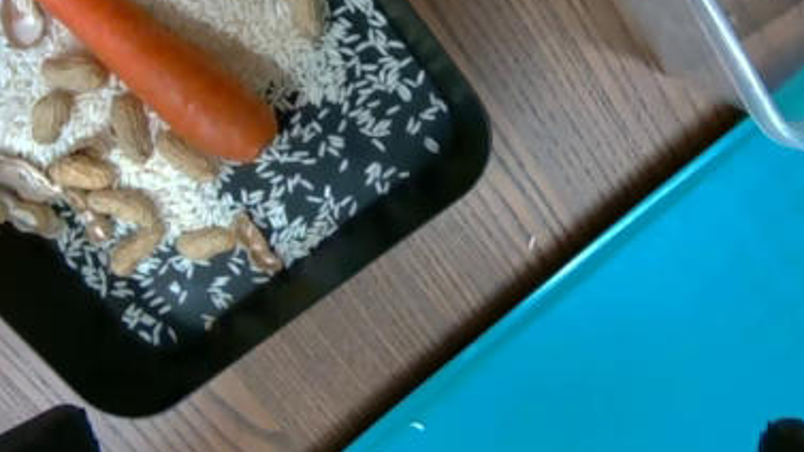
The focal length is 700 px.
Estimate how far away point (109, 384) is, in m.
0.273
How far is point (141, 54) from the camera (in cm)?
24.5
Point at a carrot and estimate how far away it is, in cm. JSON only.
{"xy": [118, 28], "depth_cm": 24.5}
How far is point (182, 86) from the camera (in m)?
0.246
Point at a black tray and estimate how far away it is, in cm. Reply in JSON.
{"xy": [423, 135], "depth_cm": 28.1}
